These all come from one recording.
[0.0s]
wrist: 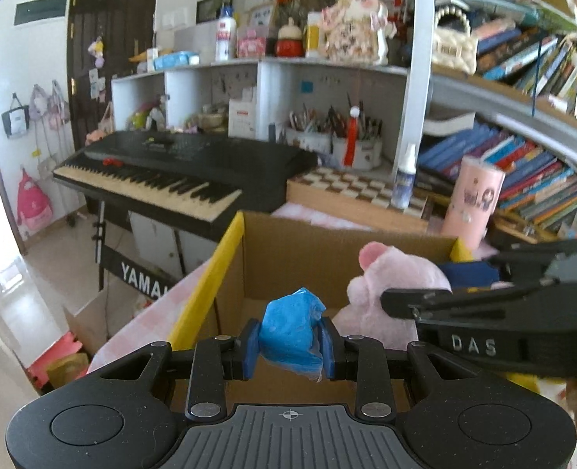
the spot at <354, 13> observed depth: 48 centimeters
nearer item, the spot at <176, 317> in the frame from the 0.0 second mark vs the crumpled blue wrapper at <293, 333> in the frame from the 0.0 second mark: the crumpled blue wrapper at <293, 333> in the frame from the 0.0 second mark
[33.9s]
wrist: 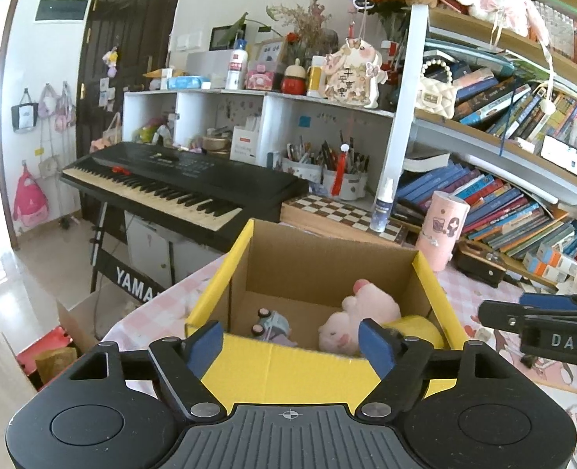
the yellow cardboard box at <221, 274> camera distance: 27 centimeters
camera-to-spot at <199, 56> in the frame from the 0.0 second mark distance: 89 centimeters
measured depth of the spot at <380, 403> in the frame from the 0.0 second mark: 6 centimeters
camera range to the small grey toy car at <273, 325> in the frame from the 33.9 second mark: 32 centimeters
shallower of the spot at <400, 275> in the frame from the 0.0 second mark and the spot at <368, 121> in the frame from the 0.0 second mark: the spot at <400, 275> in the frame from the 0.0 second mark
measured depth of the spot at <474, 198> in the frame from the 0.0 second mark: 43 centimeters
